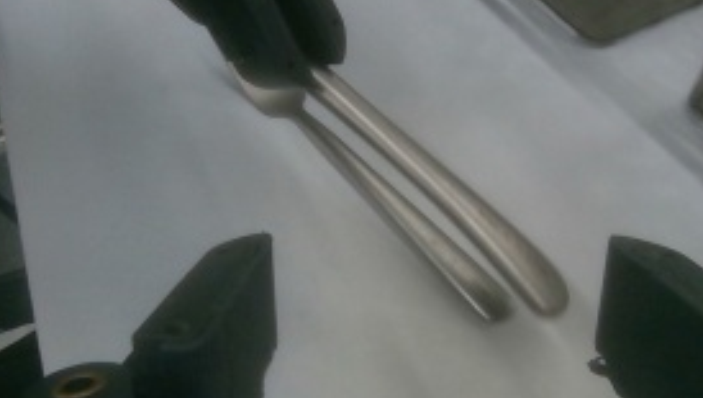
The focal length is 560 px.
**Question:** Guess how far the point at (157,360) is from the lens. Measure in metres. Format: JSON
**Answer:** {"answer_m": 0.065}

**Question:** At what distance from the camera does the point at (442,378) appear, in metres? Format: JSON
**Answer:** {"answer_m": 0.176}

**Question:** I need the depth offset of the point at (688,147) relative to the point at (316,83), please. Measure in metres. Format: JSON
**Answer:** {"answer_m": 0.046}

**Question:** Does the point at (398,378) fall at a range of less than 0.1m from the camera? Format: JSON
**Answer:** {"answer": false}

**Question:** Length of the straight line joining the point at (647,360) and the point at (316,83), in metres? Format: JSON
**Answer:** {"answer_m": 0.123}

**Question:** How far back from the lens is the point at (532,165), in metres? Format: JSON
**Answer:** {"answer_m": 0.223}

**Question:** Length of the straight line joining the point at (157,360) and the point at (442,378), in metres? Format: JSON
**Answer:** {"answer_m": 0.128}

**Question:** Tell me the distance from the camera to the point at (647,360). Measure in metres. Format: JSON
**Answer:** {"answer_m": 0.081}

